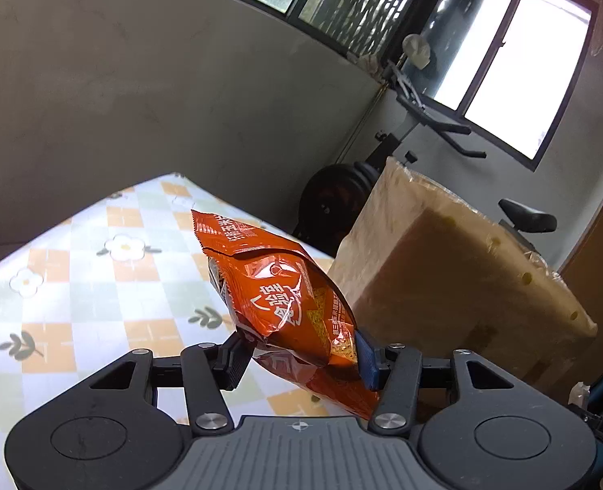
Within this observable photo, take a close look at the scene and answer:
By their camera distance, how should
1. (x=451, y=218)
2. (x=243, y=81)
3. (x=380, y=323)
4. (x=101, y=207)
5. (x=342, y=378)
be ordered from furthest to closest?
(x=243, y=81), (x=101, y=207), (x=380, y=323), (x=451, y=218), (x=342, y=378)

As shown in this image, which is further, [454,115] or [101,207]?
[454,115]

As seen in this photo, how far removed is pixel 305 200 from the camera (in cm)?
144.8

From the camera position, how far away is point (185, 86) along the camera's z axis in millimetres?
848

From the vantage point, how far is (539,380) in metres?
0.214

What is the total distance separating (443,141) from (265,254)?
1407mm

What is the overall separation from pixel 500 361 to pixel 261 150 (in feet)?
3.937

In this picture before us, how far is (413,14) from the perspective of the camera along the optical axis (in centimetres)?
130.8

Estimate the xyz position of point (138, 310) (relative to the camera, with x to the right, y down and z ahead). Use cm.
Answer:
(-15.8, 6.2, 25.1)

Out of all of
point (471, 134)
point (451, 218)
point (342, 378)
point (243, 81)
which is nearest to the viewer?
point (342, 378)

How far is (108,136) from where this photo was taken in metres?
0.778

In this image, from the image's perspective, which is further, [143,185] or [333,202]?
[333,202]

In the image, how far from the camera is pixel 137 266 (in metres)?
0.295

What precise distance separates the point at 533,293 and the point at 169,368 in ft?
0.798

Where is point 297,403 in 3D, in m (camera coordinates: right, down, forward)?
(-0.004, 0.147, 0.248)

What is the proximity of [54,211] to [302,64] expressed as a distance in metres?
1.114

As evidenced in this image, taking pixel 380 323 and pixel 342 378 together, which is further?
pixel 380 323

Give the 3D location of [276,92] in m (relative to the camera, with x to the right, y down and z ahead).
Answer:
(-0.100, -0.622, 1.092)

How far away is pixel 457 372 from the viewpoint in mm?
74

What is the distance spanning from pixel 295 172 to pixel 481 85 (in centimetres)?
110.7

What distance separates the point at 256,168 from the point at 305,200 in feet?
0.986

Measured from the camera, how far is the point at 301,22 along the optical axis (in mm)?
1042

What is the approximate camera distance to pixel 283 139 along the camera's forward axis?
1271 millimetres
